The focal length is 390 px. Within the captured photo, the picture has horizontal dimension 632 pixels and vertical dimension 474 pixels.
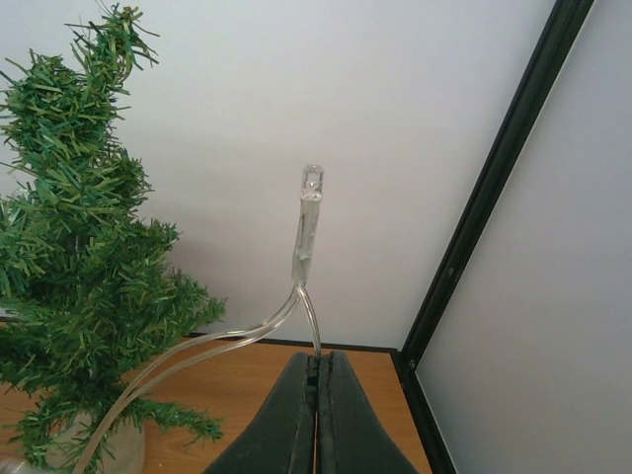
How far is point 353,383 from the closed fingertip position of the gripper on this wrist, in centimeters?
2.2

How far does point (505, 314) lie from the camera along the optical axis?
541 mm

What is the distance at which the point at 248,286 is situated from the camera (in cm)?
64.5

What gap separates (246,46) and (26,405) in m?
0.53

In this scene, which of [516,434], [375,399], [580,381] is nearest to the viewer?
[580,381]

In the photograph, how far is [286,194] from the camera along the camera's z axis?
0.57 metres

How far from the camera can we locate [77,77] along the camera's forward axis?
9.23 inches

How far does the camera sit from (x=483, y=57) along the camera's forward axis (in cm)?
51.4

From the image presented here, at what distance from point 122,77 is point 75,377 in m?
0.24

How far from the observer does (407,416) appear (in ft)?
1.97

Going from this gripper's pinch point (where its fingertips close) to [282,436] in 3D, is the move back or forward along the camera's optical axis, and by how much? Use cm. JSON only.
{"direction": "back", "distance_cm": 3.8}

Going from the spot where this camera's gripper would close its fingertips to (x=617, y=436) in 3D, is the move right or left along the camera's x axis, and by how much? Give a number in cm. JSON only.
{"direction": "right", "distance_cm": 28.8}

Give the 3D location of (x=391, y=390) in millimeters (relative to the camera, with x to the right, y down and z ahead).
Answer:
(126, 259, 641)

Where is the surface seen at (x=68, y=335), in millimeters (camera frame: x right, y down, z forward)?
(-182, 74, 282)

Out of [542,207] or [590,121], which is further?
[542,207]

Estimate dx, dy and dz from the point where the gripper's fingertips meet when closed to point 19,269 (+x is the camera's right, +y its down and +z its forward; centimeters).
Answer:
(-19.4, -1.1, 15.3)

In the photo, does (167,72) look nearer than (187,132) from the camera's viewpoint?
Yes

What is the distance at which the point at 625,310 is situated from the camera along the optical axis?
1.235 ft

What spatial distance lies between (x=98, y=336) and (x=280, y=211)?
32.9 centimetres

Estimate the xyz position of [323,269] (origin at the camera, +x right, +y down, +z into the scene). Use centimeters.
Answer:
(1.3, 5.6, 64.6)

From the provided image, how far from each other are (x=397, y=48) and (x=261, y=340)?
50.7cm

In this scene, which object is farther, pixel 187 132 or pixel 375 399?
pixel 375 399

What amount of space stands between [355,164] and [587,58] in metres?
0.31

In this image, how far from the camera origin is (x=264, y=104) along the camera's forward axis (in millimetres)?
508

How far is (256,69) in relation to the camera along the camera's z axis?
0.49 meters

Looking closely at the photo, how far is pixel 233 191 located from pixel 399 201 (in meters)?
0.25

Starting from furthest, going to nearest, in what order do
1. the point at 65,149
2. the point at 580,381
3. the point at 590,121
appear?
the point at 590,121, the point at 580,381, the point at 65,149
